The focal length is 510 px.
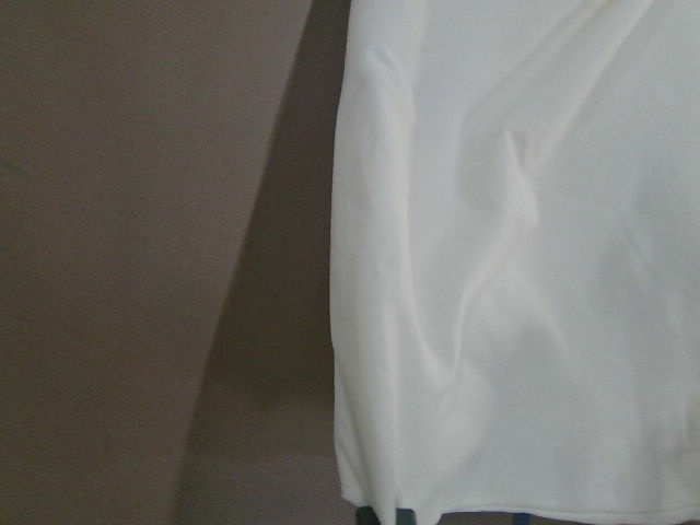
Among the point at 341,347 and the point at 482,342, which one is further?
the point at 482,342

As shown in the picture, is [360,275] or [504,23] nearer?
[360,275]

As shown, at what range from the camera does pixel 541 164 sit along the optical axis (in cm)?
25.1

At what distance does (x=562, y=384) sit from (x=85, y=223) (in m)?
0.22

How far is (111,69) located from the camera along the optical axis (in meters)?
0.18

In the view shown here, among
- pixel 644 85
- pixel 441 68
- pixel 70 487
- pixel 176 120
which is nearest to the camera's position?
pixel 70 487

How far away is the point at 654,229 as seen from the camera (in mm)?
283

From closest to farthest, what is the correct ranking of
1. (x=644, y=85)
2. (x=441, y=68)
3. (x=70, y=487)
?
(x=70, y=487), (x=441, y=68), (x=644, y=85)

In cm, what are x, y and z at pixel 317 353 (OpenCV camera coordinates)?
(-1.3, 3.5, 20.3)

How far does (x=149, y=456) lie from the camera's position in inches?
6.89

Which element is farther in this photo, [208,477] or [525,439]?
[525,439]

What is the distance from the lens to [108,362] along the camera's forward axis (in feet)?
0.56

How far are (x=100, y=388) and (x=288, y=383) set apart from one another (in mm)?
66

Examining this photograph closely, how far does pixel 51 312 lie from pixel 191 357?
0.155ft

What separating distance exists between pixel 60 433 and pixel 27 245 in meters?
0.06

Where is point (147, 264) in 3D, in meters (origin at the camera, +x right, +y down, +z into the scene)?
(-0.071, 0.000, 0.179)

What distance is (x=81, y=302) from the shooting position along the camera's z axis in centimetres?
16.9

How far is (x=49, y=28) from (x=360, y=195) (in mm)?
119

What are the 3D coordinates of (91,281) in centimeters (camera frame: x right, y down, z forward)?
(-8.7, 0.5, 17.1)

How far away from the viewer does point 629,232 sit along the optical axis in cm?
27.7

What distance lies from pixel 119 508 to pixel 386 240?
5.06 inches

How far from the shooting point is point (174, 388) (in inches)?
7.08

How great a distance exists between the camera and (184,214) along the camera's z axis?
0.18 metres
